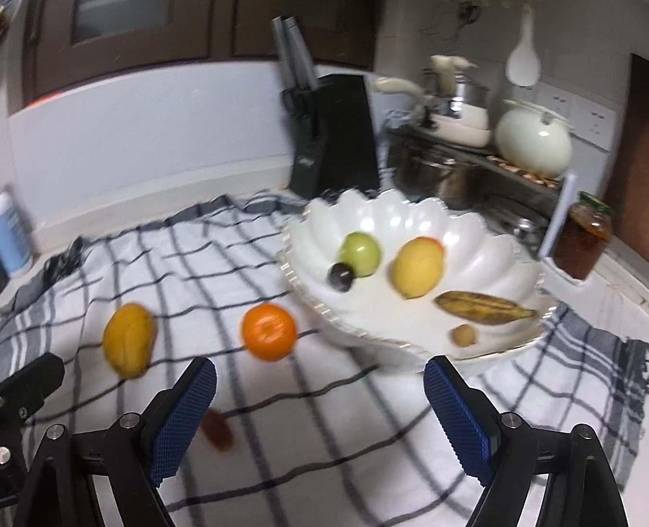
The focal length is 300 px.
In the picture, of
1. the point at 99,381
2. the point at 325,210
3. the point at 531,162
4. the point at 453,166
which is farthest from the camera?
the point at 453,166

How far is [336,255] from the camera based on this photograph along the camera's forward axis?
350 millimetres

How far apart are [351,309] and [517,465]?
23.8 cm

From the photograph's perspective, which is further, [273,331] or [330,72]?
[330,72]

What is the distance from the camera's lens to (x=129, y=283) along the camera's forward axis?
0.30 meters

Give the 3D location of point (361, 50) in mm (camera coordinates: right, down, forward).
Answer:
(90, -513, 570)

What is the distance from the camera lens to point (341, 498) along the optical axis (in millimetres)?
145

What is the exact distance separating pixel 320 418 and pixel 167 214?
40.7 centimetres

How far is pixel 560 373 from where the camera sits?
227mm

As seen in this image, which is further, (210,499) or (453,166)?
(453,166)

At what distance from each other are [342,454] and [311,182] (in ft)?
1.38

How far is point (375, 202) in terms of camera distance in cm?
38.8

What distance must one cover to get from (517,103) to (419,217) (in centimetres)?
31.5

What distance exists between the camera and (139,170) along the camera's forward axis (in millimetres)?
404

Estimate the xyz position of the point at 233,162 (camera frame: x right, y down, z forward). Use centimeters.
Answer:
(-16.5, -18.7, 50.3)

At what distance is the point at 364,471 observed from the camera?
0.16 meters

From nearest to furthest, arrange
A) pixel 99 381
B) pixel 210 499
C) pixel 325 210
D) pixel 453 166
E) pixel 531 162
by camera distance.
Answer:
pixel 210 499
pixel 99 381
pixel 325 210
pixel 531 162
pixel 453 166

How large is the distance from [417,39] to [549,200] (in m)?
0.48

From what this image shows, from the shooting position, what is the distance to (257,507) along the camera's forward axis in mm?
135

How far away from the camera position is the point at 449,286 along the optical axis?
33.2 cm

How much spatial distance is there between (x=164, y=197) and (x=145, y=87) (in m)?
0.19

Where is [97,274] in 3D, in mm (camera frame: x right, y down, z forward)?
(-293, 11, 301)

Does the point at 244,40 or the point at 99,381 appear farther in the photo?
the point at 244,40
